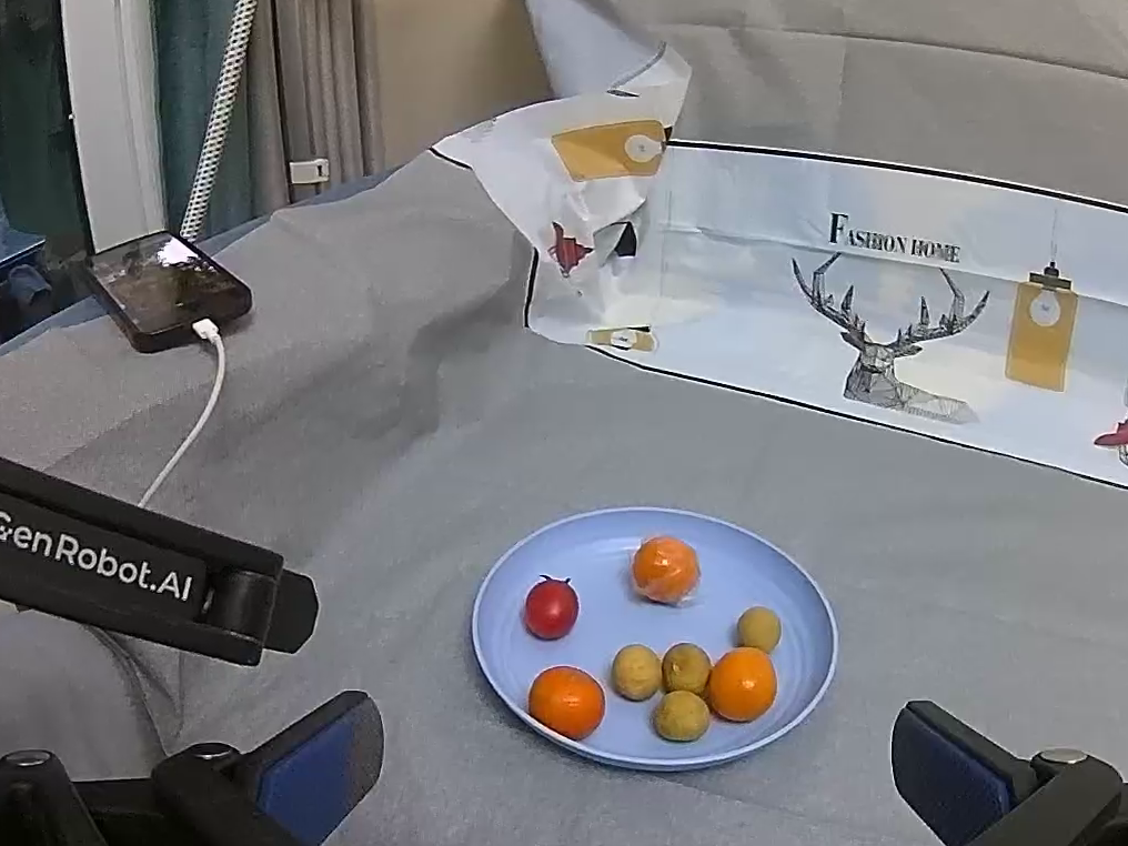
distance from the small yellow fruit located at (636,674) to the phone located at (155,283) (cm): 36.7
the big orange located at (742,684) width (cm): 3.3
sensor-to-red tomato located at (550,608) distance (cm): 44.1
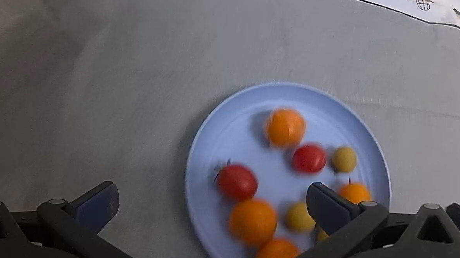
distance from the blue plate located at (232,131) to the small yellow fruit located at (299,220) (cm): 9.9
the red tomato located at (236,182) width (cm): 3.4
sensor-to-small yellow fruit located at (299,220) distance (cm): 21.8
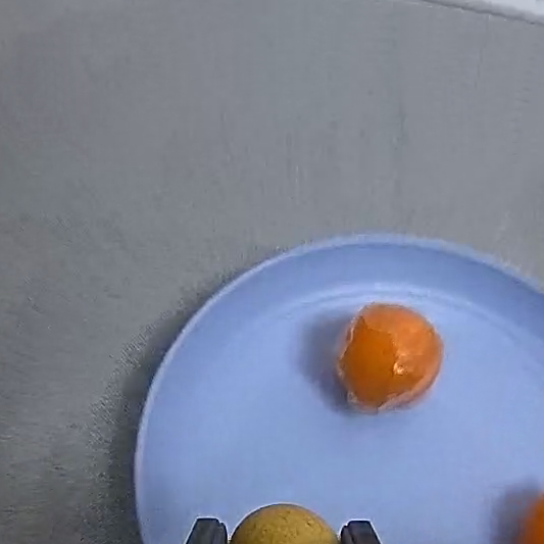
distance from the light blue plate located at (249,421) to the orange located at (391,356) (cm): 5.4
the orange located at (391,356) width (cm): 3.5
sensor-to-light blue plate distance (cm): 26.6
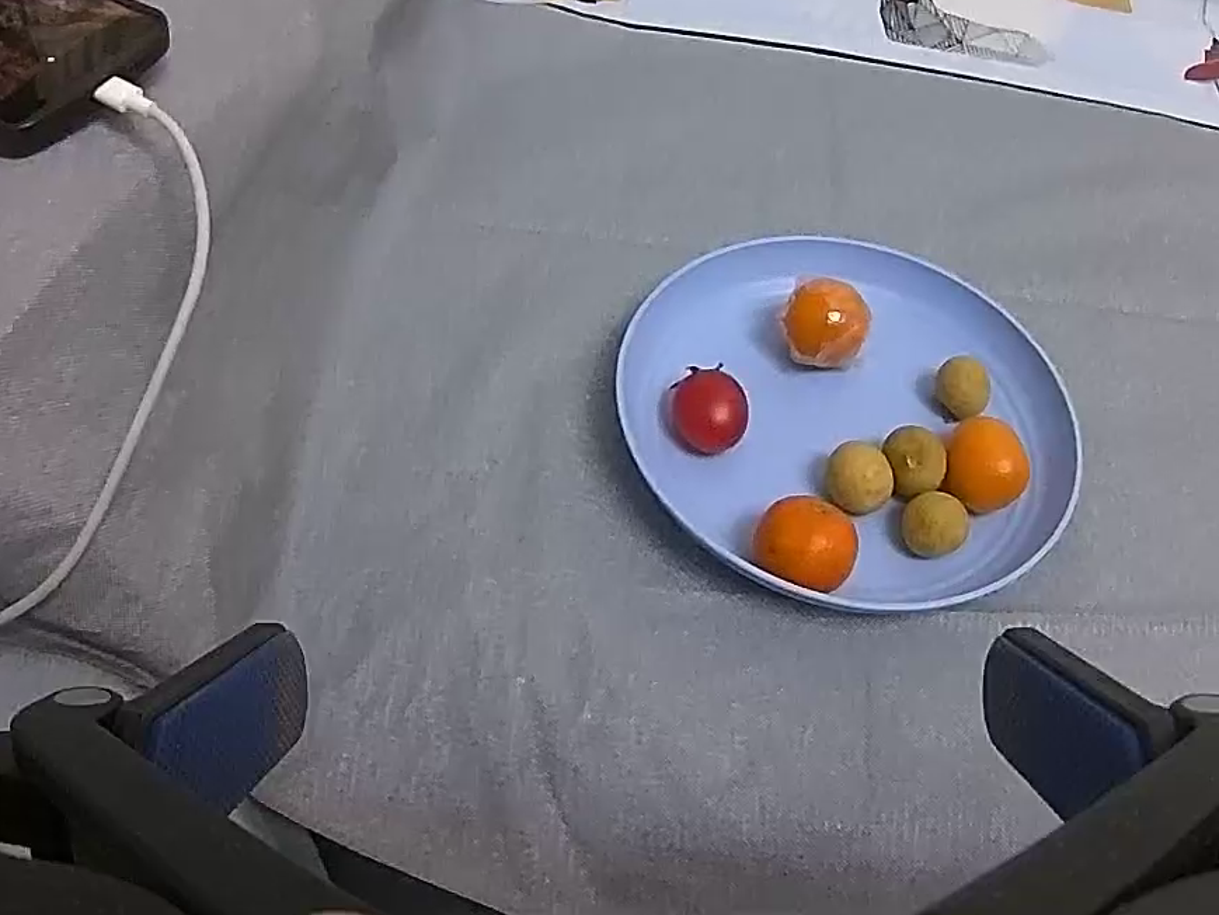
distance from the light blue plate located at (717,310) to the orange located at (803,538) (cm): 13.4
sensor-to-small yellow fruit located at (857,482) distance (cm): 38.8
